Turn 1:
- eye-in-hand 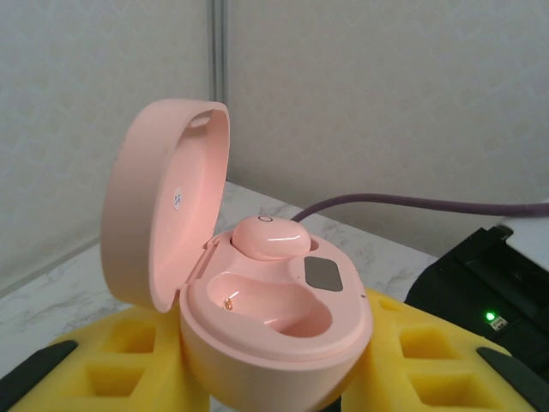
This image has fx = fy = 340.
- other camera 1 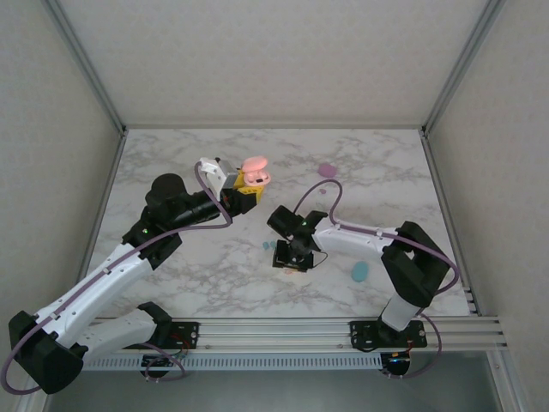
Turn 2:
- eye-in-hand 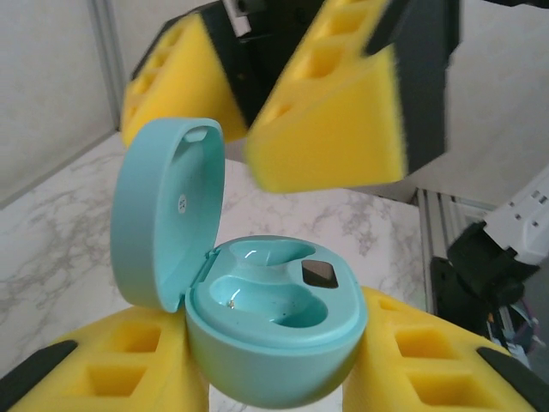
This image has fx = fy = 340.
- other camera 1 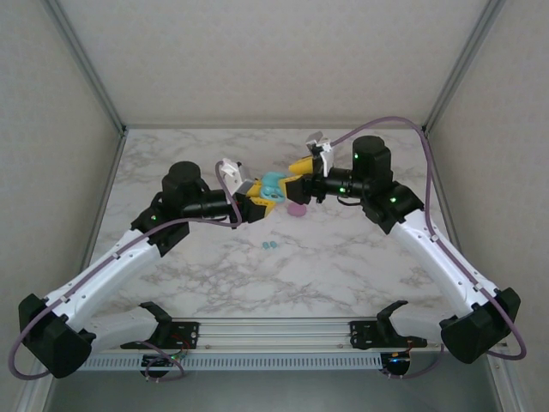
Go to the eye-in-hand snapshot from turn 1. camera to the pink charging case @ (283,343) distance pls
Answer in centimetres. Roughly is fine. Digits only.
6
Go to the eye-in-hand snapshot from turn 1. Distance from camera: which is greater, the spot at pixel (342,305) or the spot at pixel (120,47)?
spot at pixel (120,47)
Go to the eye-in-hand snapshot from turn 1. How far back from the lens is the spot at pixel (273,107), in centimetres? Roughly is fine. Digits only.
82
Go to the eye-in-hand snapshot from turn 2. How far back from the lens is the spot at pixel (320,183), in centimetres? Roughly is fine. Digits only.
8
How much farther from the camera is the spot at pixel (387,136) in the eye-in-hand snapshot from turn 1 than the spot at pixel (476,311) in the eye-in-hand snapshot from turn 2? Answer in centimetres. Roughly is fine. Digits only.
26
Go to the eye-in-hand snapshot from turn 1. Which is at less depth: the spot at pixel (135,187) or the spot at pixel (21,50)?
spot at pixel (135,187)
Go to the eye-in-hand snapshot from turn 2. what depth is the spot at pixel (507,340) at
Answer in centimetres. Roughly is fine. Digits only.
44
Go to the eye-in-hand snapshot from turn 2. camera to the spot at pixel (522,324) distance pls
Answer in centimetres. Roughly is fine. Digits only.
46
